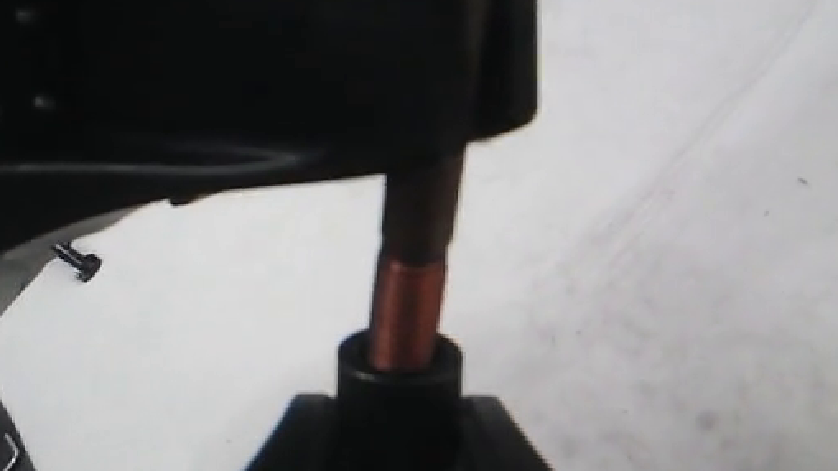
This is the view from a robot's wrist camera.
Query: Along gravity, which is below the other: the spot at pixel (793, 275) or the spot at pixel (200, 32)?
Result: The spot at pixel (793, 275)
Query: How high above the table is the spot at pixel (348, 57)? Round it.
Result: About 32 centimeters
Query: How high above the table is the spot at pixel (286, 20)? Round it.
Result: About 33 centimeters
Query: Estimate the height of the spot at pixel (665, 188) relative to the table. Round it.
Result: About 0 centimeters
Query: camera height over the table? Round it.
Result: About 37 centimeters
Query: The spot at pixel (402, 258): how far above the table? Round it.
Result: About 30 centimeters
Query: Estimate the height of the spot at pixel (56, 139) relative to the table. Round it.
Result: About 32 centimeters
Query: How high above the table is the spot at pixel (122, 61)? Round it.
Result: About 33 centimeters
